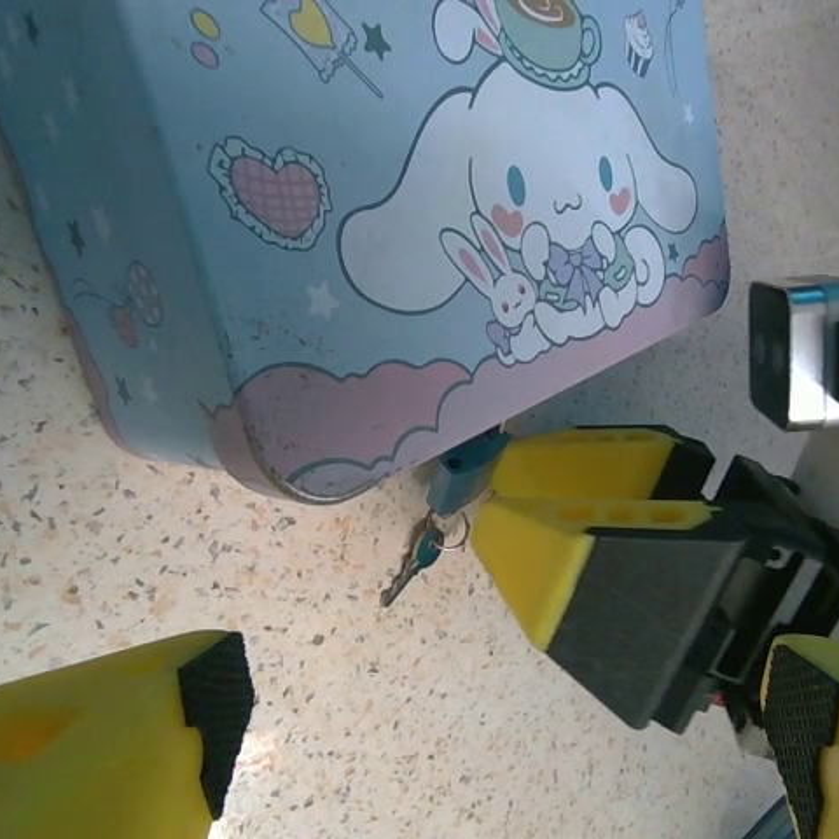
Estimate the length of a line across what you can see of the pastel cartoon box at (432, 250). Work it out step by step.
Actual span: about 17.9 cm
Edges: (44, 250), (726, 250)
Span in pixels = 726 - 44 = 682 px
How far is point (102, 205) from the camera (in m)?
0.112
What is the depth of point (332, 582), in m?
0.199
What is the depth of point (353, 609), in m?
0.205
